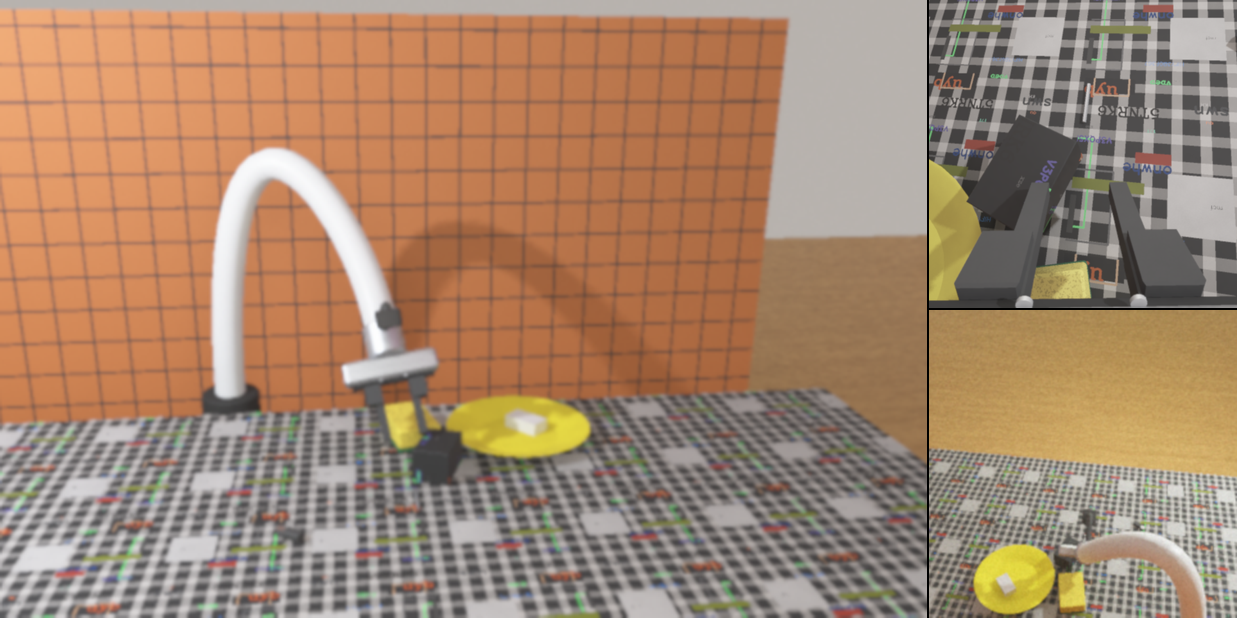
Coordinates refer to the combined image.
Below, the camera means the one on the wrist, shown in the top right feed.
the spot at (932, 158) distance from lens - 8.5 in
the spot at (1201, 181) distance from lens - 7.3 in
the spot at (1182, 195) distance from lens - 7.3 in
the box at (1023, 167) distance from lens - 6.1 in
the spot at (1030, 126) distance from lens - 6.4 in
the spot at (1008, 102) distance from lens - 8.8 in
